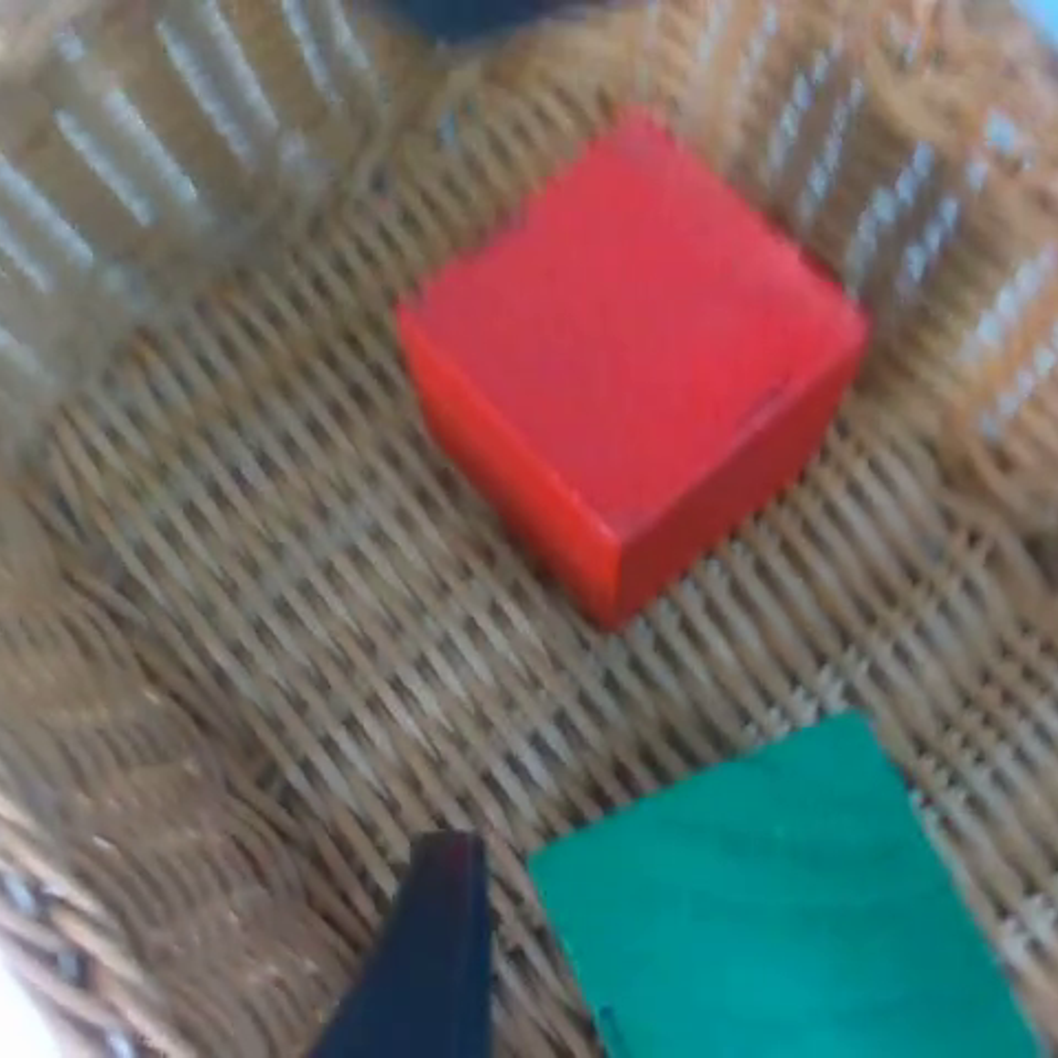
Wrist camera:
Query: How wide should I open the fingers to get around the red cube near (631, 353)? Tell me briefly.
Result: Maybe 0.065 m.
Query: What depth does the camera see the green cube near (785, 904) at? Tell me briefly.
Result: Close to 0.173 m.
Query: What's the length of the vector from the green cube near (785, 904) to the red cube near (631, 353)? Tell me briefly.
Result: roughly 0.078 m
